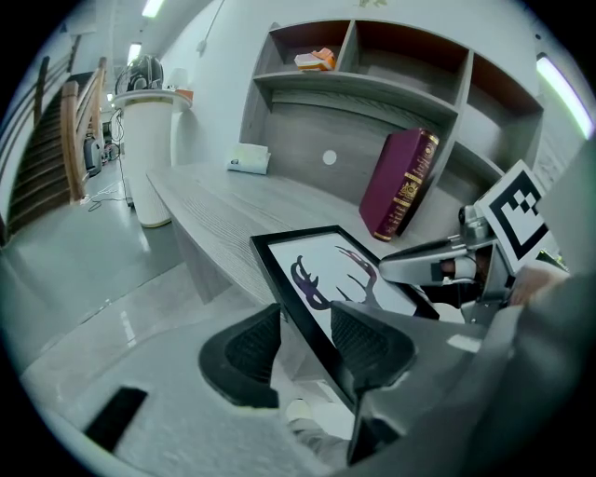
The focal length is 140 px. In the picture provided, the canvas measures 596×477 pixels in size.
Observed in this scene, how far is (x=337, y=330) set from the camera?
8.5 centimetres

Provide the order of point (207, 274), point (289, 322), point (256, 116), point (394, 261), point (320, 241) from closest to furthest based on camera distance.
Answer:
1. point (289, 322)
2. point (394, 261)
3. point (320, 241)
4. point (256, 116)
5. point (207, 274)

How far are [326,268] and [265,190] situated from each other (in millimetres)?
261

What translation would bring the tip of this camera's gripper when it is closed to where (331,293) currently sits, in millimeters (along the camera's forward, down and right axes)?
(16, 1, 20)

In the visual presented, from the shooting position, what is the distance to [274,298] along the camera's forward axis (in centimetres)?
11.8

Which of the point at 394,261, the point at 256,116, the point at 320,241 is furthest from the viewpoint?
the point at 256,116

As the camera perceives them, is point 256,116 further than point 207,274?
No

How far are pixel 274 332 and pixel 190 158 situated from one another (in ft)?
4.634

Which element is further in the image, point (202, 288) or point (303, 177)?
point (202, 288)

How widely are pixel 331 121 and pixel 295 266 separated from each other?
1.650 ft

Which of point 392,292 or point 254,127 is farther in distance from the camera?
point 254,127

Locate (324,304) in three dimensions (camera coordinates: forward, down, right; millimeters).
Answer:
(112, 58, 19)

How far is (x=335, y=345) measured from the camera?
0.086 meters

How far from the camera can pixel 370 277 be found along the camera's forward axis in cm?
15.9

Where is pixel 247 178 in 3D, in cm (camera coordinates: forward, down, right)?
(38.1, -17.2, -16.0)

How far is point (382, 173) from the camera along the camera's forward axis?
0.934 ft

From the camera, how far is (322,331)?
96 mm

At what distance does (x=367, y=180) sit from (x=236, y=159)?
16.92 inches

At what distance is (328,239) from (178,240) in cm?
51.6

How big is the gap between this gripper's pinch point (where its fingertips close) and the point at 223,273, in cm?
8.9

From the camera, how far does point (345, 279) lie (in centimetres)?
14.7

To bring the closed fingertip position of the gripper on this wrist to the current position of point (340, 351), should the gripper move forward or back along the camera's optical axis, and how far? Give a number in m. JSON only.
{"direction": "back", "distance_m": 0.031}

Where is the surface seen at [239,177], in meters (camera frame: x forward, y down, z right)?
(0.373, -0.173, -0.180)

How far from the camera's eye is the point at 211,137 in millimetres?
692

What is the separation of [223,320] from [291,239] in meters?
0.128

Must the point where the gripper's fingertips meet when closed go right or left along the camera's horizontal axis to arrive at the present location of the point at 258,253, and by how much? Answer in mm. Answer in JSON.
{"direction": "left", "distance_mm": 53}

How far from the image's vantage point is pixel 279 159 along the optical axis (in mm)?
536
